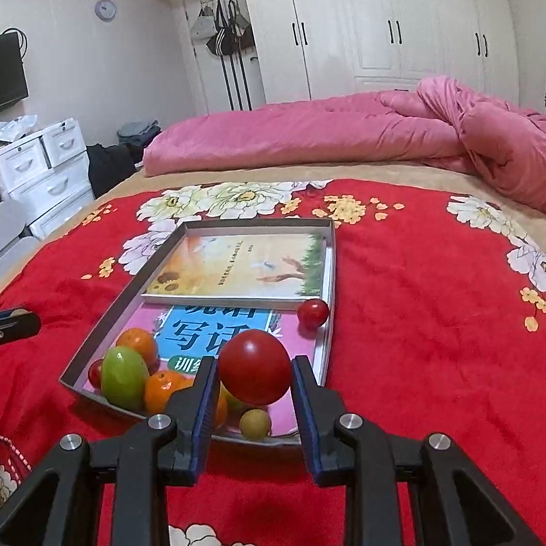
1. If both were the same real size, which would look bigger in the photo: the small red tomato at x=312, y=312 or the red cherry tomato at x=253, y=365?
the red cherry tomato
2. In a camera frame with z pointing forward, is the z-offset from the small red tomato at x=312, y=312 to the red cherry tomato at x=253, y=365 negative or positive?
negative
